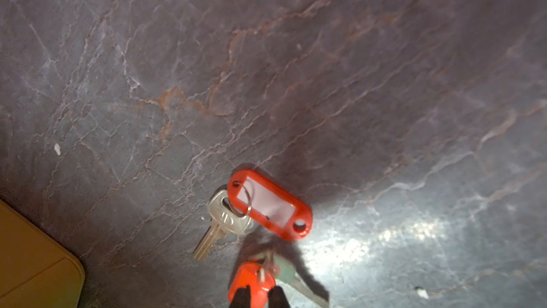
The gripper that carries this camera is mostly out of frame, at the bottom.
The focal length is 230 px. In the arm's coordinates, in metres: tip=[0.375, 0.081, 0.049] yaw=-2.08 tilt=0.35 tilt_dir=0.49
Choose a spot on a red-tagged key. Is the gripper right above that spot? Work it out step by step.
Red-tagged key: at (279, 211)
Going straight down, the gripper lands at: (276, 249)
Gap right in the image ≈ 0.001 m
Gap up in the image ≈ 0.023 m
Image right, in the arm's axes = (cos(yaw), sin(yaw)) = (cos(-2.08), sin(-2.08)) = (-0.487, -0.873)
Image up, in the arm's axes = (-sin(yaw), cos(yaw)) = (0.873, -0.487)
Move = gap right · image right + gap up · image up = 0.001 · (-0.487, -0.873) + 0.023 · (0.873, -0.487) = (0.020, -0.012) m
Goal = tip + move = (0.375, 0.081) + (0.020, -0.012) = (0.395, 0.069) m
Distance to move = √(0.020² + (-0.012)²) = 0.023 m
Lined up (within 0.02 m)? 0.023 ≥ 0.02, so no
